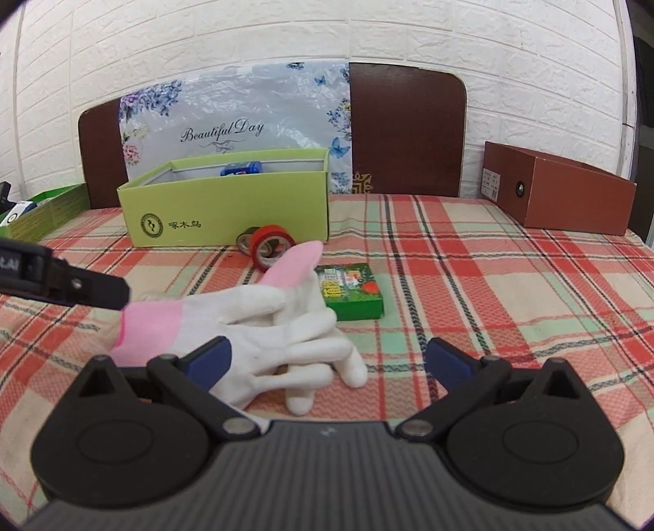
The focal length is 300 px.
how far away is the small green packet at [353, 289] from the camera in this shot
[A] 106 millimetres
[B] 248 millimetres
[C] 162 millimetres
B
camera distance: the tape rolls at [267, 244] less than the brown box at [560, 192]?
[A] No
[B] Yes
B
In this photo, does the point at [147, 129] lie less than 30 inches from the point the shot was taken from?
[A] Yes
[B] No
A
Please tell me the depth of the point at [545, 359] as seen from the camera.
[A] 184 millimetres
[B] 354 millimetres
A
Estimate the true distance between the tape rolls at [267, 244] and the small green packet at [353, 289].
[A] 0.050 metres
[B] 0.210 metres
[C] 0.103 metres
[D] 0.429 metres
C
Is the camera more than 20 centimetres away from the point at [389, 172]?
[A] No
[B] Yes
B
